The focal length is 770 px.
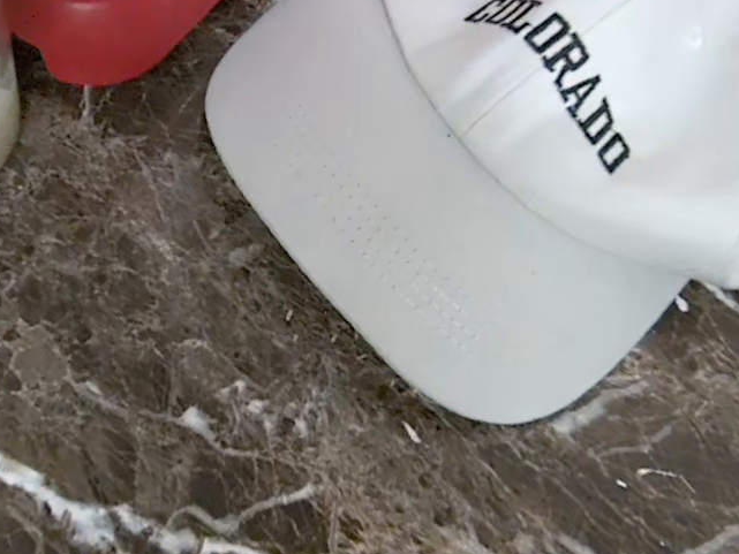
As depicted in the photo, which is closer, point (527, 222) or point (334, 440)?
point (334, 440)

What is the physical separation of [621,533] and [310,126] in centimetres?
16.0

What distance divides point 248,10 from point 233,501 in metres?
0.172

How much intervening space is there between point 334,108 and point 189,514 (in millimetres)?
133

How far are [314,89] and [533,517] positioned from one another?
0.494 feet

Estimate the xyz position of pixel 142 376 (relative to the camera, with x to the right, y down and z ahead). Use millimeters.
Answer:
(-71, 28, 232)

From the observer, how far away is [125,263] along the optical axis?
9.56 inches

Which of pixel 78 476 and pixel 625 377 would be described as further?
pixel 625 377

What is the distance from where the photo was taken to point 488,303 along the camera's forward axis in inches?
10.22

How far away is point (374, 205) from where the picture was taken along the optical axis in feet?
0.832

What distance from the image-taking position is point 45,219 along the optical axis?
239 millimetres

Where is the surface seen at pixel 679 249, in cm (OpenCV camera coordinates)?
(10.2, -1.0, 27.6)

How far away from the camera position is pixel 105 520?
8.45 inches

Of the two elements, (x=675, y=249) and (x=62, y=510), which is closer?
(x=62, y=510)

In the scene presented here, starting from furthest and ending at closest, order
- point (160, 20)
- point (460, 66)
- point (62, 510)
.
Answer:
point (460, 66)
point (160, 20)
point (62, 510)

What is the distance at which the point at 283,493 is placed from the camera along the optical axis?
0.767 feet

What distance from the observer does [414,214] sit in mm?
258

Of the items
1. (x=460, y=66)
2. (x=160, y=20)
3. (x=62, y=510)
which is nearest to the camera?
(x=62, y=510)

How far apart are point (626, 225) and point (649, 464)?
2.99 inches

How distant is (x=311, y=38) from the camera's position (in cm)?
28.2

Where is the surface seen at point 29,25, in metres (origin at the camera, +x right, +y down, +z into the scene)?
(-0.109, -0.075, 0.232)

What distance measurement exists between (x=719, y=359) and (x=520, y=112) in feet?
0.382

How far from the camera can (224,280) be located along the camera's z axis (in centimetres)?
25.2
